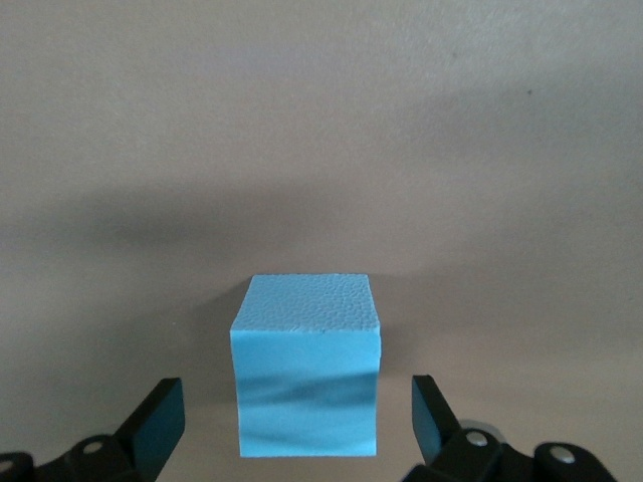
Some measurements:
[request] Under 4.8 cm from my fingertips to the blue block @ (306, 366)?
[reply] Yes.
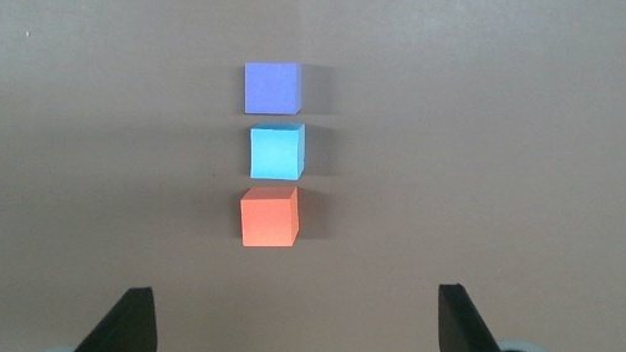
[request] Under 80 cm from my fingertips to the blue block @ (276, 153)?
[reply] Yes.
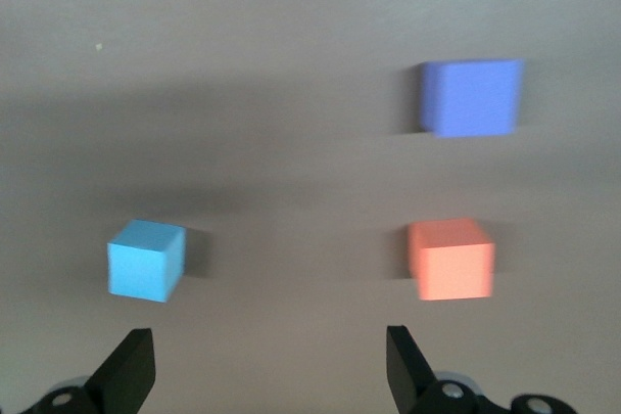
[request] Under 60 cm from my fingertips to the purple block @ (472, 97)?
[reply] Yes.
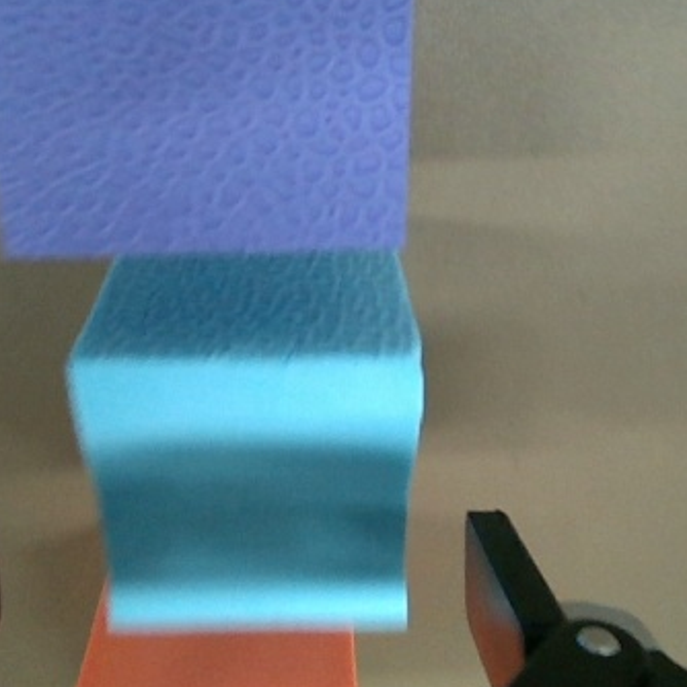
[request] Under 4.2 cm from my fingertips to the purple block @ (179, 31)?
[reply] No.
